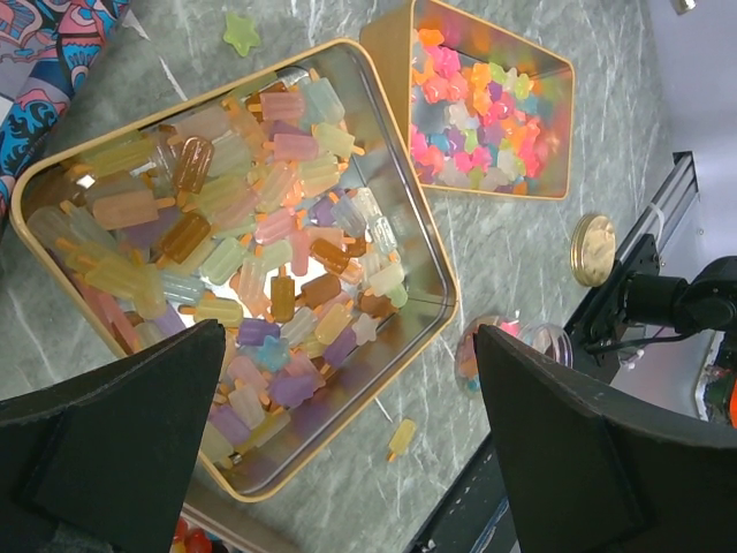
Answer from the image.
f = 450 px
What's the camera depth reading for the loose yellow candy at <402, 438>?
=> around 14.2 inches
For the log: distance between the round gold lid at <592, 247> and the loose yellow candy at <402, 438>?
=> around 12.3 inches
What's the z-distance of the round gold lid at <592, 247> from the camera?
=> around 19.9 inches
